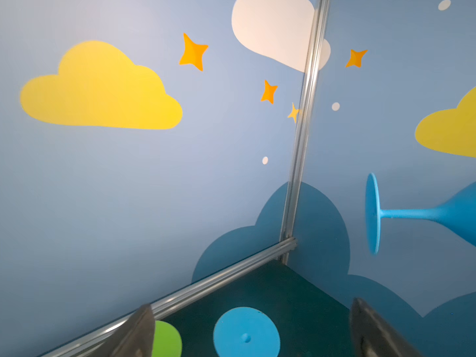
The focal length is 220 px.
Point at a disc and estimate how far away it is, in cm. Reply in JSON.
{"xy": [245, 331], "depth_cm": 25.9}
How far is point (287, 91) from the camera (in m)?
0.707
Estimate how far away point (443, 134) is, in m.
0.544
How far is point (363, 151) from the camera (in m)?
0.680
